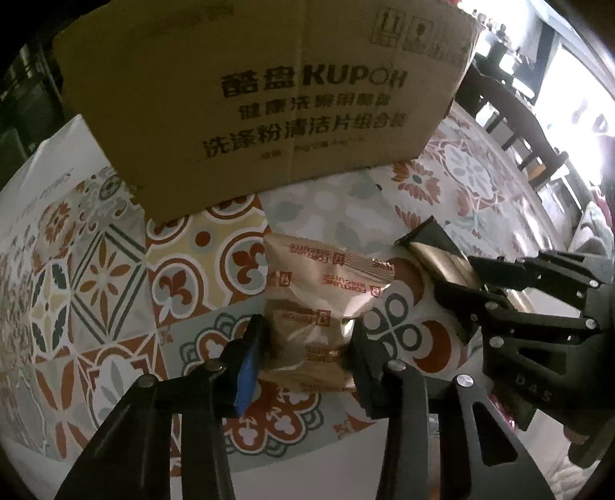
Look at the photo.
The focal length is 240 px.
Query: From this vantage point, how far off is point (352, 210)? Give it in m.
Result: 0.164m.
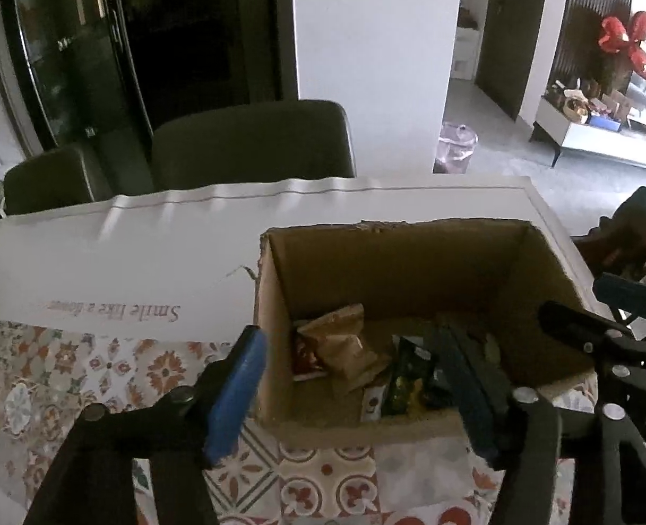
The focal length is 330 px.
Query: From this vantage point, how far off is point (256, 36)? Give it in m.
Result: 1.052m.
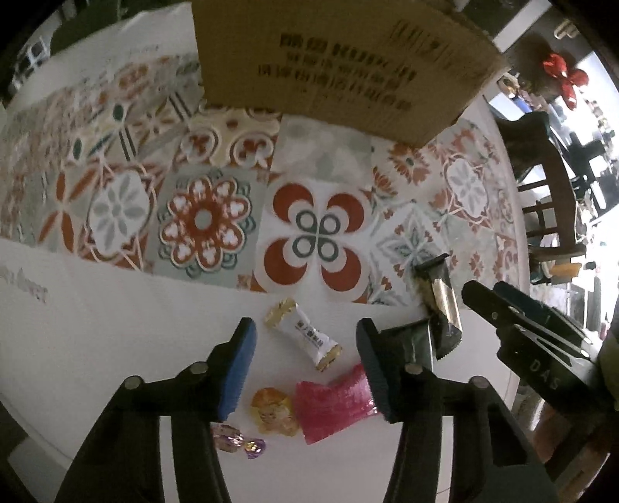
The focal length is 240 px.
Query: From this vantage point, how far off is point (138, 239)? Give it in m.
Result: 0.159m.
